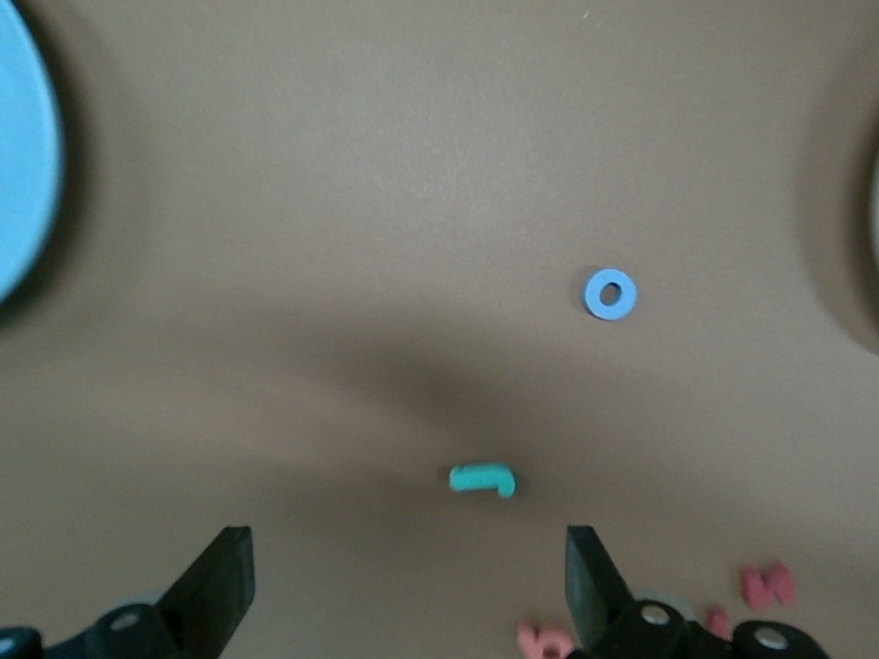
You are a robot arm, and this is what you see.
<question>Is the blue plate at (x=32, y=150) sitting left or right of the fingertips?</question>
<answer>Left</answer>
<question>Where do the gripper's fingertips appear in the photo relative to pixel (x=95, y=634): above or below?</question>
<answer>Above</answer>
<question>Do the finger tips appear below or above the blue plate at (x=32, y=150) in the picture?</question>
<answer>Below</answer>
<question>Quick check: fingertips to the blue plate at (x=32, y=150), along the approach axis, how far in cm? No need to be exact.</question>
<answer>8 centimeters</answer>
